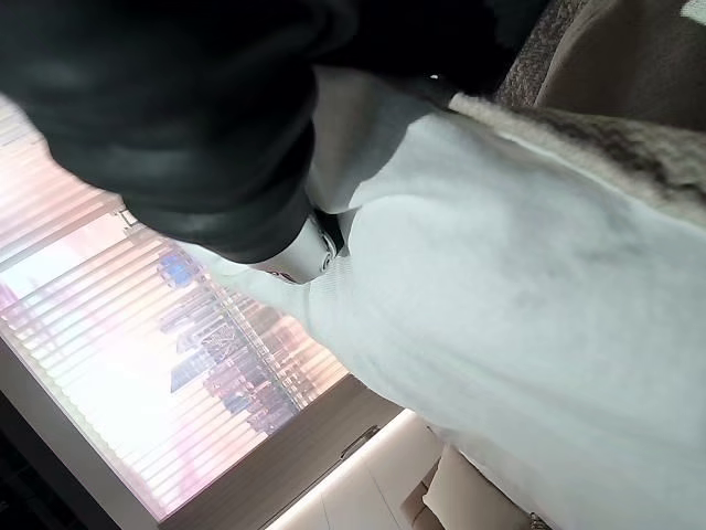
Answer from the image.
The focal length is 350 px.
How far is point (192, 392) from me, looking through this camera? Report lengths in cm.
About 138.4 centimeters.

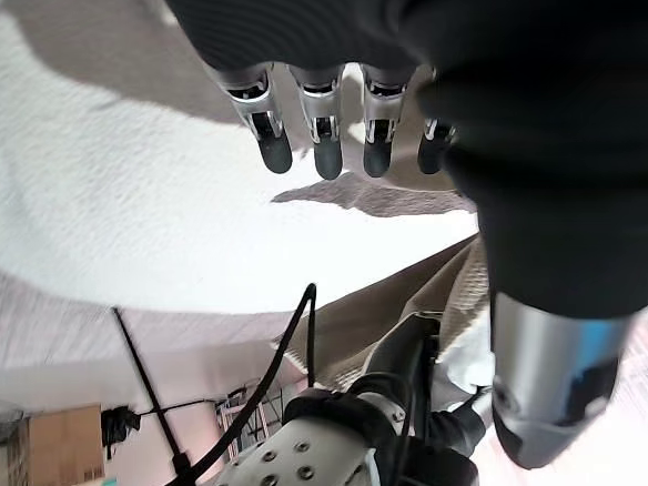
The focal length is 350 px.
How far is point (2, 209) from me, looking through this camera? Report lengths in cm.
About 24.6 centimeters.

